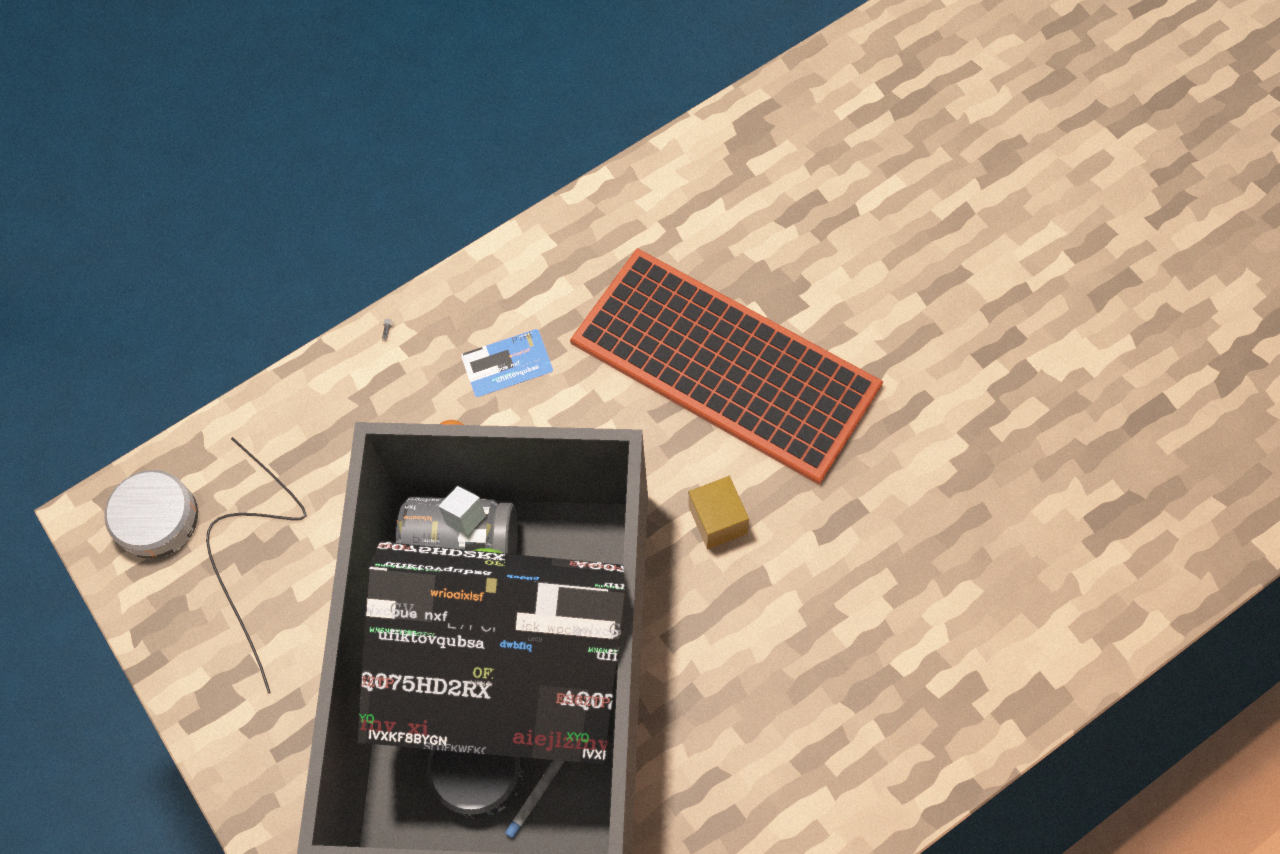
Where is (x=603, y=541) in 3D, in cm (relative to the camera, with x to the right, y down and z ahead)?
(-3.6, 11.3, 139.1)

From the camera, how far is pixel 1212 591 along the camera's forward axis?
135.2cm

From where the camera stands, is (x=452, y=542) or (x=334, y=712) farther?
(x=452, y=542)

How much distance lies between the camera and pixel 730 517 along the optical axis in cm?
135.1

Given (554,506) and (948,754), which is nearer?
(948,754)

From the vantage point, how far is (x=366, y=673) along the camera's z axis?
3.802ft

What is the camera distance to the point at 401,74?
8.711 feet

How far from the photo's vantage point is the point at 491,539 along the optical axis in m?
1.321

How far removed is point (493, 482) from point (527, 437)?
124 millimetres

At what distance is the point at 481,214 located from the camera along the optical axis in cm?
252.7

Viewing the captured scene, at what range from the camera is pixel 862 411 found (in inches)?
56.09

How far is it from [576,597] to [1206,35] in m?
1.024

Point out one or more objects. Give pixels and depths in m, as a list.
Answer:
- cube (462, 510): 1.293 m
- pen (533, 798): 1.286 m

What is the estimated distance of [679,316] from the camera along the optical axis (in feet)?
4.838

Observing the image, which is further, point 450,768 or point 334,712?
point 450,768

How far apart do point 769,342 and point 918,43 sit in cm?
43.1

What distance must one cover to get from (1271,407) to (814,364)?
464 millimetres

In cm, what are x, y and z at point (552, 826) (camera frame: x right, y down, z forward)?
(-8.0, 36.6, 128.5)
